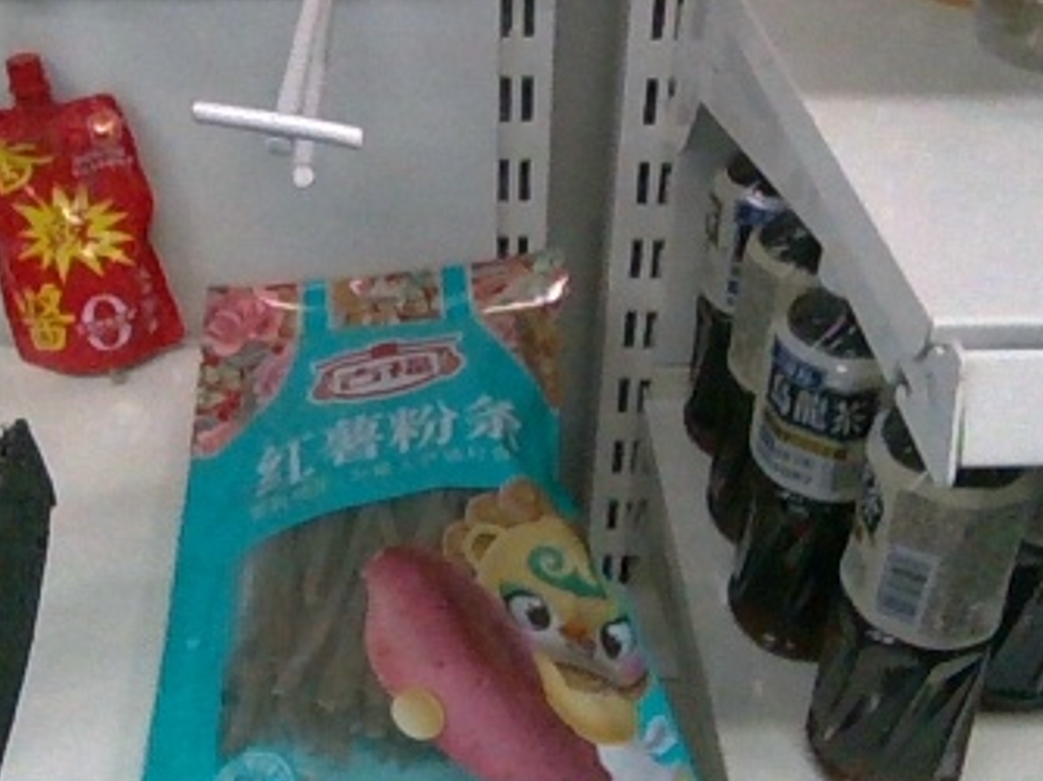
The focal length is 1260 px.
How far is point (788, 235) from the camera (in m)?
0.575
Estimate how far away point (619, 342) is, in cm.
74.3
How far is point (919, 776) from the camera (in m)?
0.500
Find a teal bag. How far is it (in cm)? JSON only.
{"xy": [410, 704], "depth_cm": 44.3}
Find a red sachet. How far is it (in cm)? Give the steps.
Position in the image: (51, 167)
Edge pixels: (15, 56), (116, 371)
Apparent size = √((116 − 15)² + (371 − 56)²) = 331 px
True size ≈ 17.9 cm
Distance = focal length × true size ÷ apparent size = 1260 × 17.9 ÷ 331 = 68.1 cm
